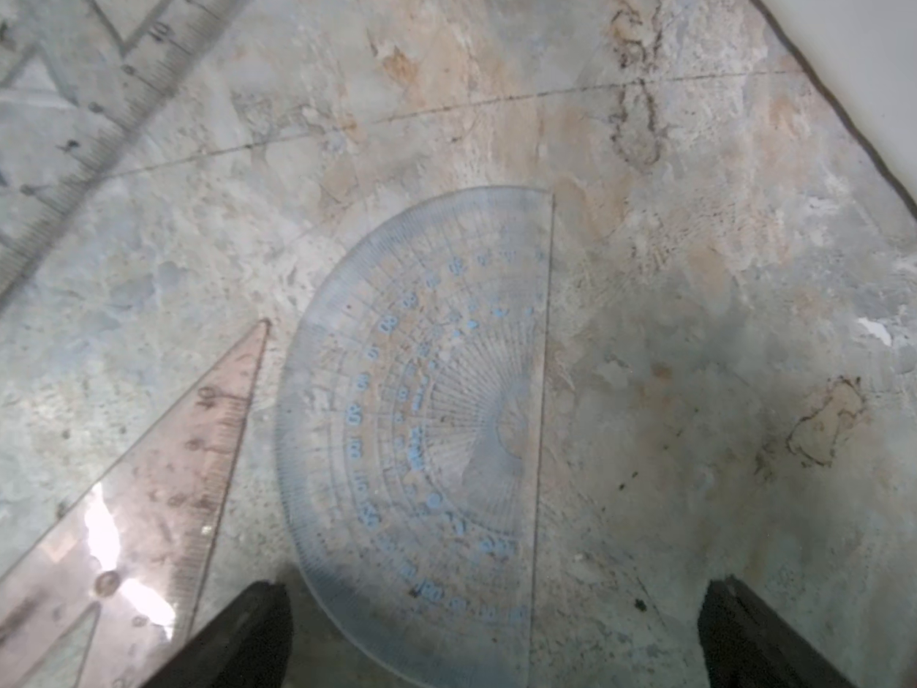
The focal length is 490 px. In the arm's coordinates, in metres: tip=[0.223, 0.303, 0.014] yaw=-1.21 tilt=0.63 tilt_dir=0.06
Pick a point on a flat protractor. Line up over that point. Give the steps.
Flat protractor: pixel (418, 441)
Spot straight below the gripper: (476, 582)
Gap right in the picture ≈ -0.014 m
Gap up in the picture ≈ 0.029 m
Picture right, in the arm's axes = (cos(yaw), sin(yaw)) = (cos(-1.21), sin(-1.21)) = (0.353, -0.936)
Picture up, in the arm's axes = (-sin(yaw), cos(yaw)) = (0.936, 0.353)
Move = gap right × picture right + gap up × picture up = -0.014 × (0.353, -0.936) + 0.029 × (0.936, 0.353) = (0.022, 0.023) m
Target = tip + move = (0.223, 0.303) + (0.022, 0.023) = (0.245, 0.326) m
Distance to move = √(0.022² + 0.023²) = 0.032 m
Lined up before moving (within 0.02 m)? 0.032 ≥ 0.02, so no
